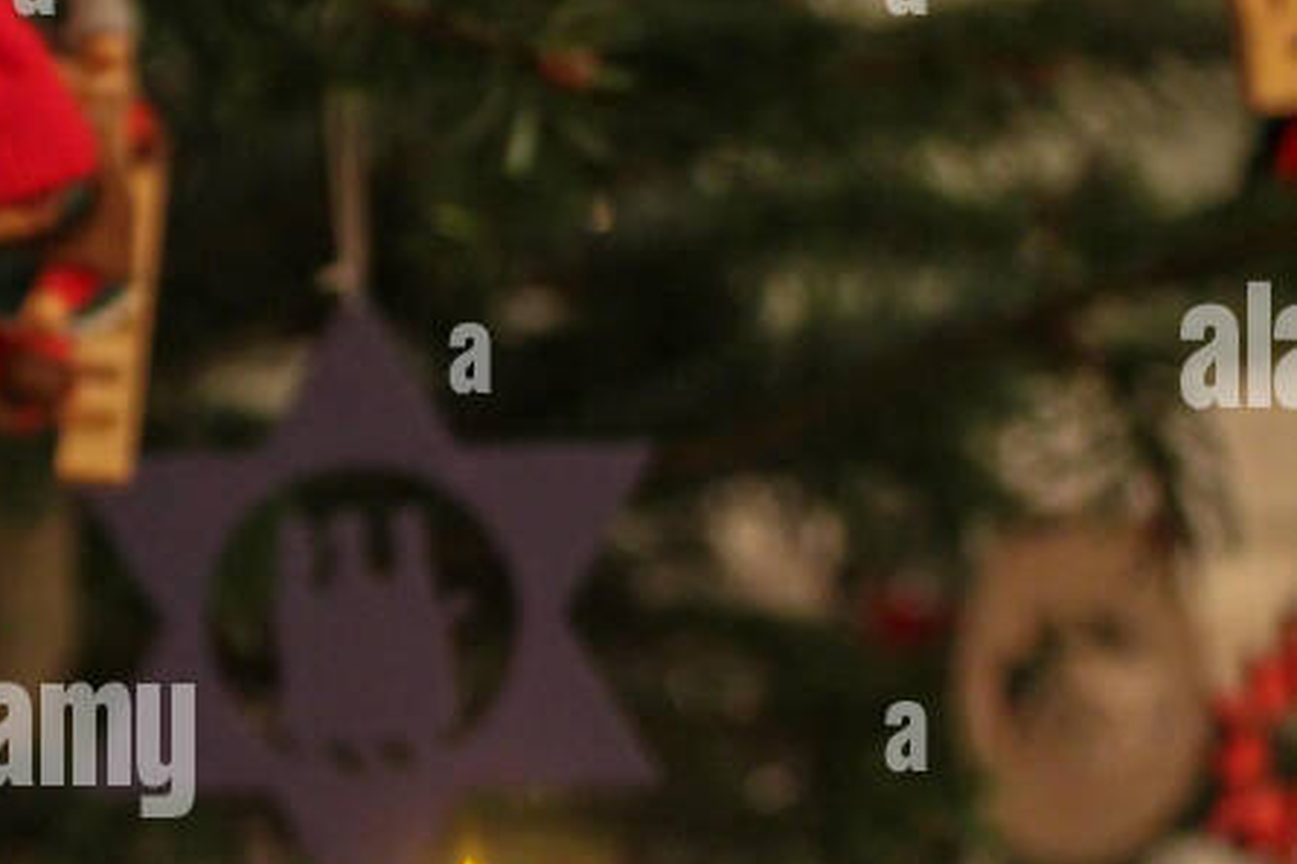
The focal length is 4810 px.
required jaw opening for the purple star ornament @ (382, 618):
6.5 centimeters
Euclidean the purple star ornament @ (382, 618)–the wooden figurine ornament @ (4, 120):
9.4 centimeters
